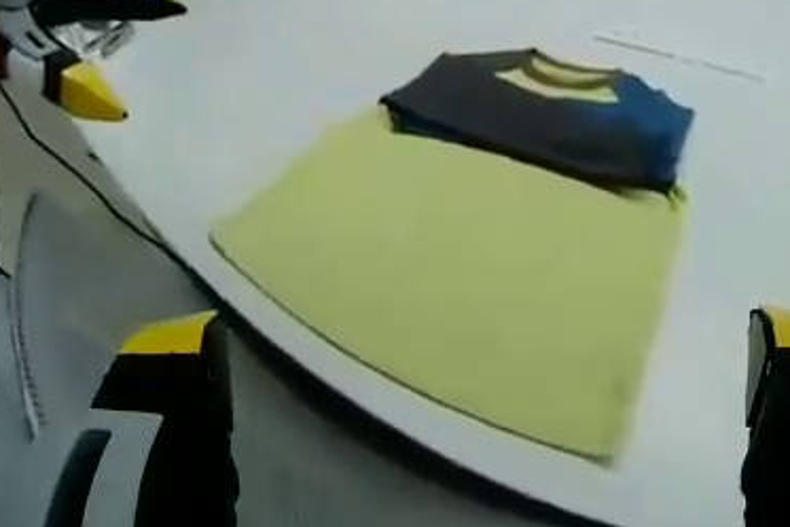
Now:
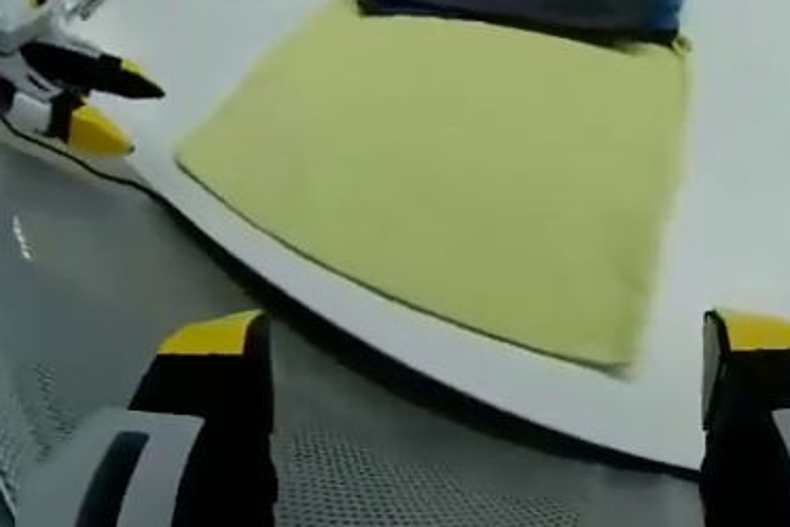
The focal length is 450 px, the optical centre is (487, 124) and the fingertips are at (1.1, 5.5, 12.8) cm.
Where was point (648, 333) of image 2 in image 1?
[631, 433]
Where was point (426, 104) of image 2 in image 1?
[450, 228]
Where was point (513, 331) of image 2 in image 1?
[515, 423]
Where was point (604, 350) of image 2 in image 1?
[593, 444]
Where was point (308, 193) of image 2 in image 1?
[336, 287]
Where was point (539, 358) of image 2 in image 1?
[536, 447]
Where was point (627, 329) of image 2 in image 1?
[614, 429]
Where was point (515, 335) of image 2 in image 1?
[517, 427]
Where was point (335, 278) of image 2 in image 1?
[361, 367]
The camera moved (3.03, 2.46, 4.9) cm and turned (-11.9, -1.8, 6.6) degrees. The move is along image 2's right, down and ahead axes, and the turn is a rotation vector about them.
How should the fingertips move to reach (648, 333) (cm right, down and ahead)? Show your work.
Match in image 1: (631, 433)
Lens distortion: too large to triangulate
Depth ~ 19.0 cm
Right of the camera ~ 7.7 cm
Down from the camera ~ 10.1 cm
Offset = (right, down, depth) - fingertips = (7.7, 10.1, 19.0) - (1.1, 5.5, 12.8) = (6.6, 4.6, 6.2) cm
If I closed now, would that point be between the fingertips? no
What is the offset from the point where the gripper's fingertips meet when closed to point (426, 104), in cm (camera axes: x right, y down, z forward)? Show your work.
Match in image 1: (450, 228)
Lens distortion: small
Without the rotation = (450, 228) rotated by (11.9, 1.8, -6.6) degrees = (472, 135)
Parallax in x = 472 - 426 = 46 px
Pixels from centre = 472 - 487 = -15 px
Depth = (focal length * move right - pixels from centre * move ahead) / parallax = (450 * 3.03 - (-15) * 4.9) / 46 = (1363.5 - (-73.5)) / 46 = 1437 / 46 = 31.2 cm
Right of the camera = (x - centre x) * depth / focal length = (426 - 487) * 31.2 / 450 = -4.2 cm
Down from the camera = (y - centre y) * depth / focal length = (104 - 124) * 31.2 / 450 = -1.4 cm
Offset = (right, down, depth) - fingertips = (-4.2, -1.4, 31.2) - (1.1, 5.5, 12.8) = (-5.3, -6.9, 18.4) cm
If I closed now, would that point be between the fingertips? no
